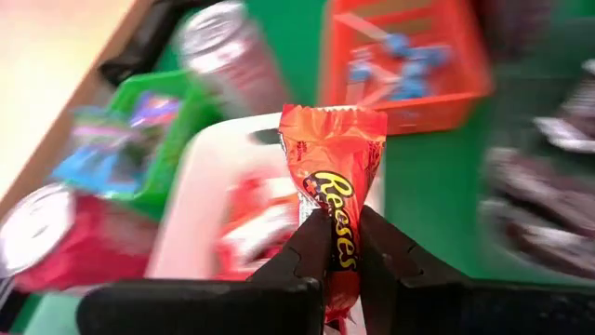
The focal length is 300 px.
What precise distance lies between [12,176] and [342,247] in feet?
1.663

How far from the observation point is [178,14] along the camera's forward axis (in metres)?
0.522

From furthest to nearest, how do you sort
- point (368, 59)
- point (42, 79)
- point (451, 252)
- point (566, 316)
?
point (42, 79), point (368, 59), point (451, 252), point (566, 316)

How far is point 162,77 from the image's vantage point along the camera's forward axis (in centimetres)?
33.8

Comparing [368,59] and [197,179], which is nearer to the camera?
[197,179]

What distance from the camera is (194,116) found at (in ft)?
1.047

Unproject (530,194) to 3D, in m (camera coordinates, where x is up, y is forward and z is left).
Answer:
(-0.016, 0.197, -0.152)

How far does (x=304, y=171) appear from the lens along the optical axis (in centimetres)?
9.9

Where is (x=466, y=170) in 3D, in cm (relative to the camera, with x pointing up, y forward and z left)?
(0.0, 23.5, -13.0)

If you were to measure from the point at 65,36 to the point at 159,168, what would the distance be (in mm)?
542

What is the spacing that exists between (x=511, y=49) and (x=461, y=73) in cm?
5.7

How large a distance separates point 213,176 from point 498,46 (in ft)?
0.842

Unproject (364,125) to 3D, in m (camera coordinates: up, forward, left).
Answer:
(0.016, 0.103, -0.022)

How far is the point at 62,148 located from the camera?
44.6 cm

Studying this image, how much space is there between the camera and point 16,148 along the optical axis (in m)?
0.436

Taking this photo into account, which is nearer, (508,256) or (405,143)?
(508,256)

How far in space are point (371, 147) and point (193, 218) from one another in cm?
16.3

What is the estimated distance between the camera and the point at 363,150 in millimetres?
99

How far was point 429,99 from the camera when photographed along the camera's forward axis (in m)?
0.211

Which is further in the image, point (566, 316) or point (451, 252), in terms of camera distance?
point (451, 252)

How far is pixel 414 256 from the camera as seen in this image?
2.69 inches

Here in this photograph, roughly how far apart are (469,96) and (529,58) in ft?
0.335

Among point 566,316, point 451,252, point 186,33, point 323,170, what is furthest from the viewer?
point 186,33
